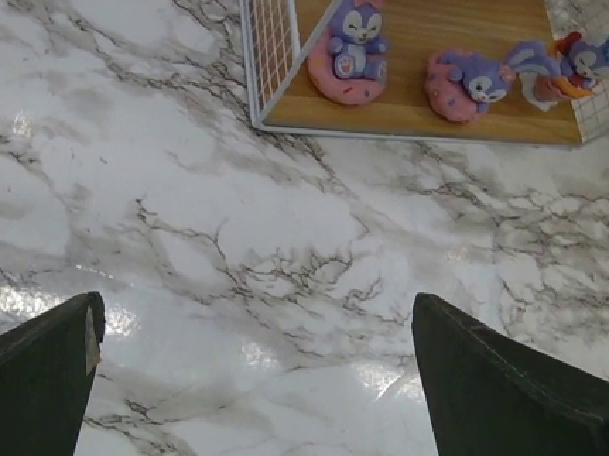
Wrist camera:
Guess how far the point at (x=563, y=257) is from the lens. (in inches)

about 18 inches

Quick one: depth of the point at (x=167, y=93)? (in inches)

about 14 inches

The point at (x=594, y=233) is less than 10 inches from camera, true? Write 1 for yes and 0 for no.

0

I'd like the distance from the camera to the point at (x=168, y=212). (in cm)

about 34 centimeters

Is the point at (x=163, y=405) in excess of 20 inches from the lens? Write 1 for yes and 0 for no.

0

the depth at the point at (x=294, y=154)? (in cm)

about 39 centimeters

